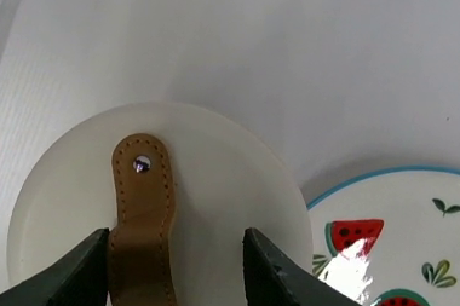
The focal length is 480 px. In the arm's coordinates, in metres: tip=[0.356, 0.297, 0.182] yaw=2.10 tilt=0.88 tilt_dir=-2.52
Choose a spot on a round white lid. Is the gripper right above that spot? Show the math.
Round white lid: pixel (217, 194)
Spot straight below the gripper: (174, 237)
Gap right in the image: about 0.013 m
Gap up in the image: about 0.014 m
Image right, in the arm's axes = (cos(yaw), sin(yaw)) = (cos(2.10), sin(2.10)) = (-0.505, 0.863)
Image up, in the arm's axes = (-sin(yaw), cos(yaw)) = (-0.863, -0.505)
Move = gap right * image right + gap up * image up = 0.013 * (-0.505, 0.863) + 0.014 * (-0.863, -0.505) = (-0.019, 0.004) m
Target = tip + move = (0.356, 0.297) + (-0.019, 0.004) = (0.337, 0.301) m
Length of the move = sqrt((-0.019)^2 + 0.004^2) = 0.019 m
Lined up (within 0.02 m)? 0.019 < 0.02, so yes
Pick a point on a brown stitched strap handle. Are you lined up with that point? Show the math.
Brown stitched strap handle: pixel (148, 257)
Spot straight below the gripper: (174, 237)
Gap right in the image: about -0.006 m
Gap up in the image: about -0.005 m
Image right, in the arm's axes = (cos(yaw), sin(yaw)) = (cos(2.10), sin(2.10)) = (-0.505, 0.863)
Image up, in the arm's axes = (-sin(yaw), cos(yaw)) = (-0.863, -0.505)
Move = gap right * image right + gap up * image up = -0.006 * (-0.505, 0.863) + (-0.005) * (-0.863, -0.505) = (0.007, -0.003) m
Target = tip + move = (0.356, 0.297) + (0.007, -0.003) = (0.363, 0.294) m
Length of the move = sqrt(0.007^2 + (-0.003)^2) = 0.008 m
Lined up (within 0.02 m)? 0.008 < 0.02, so yes
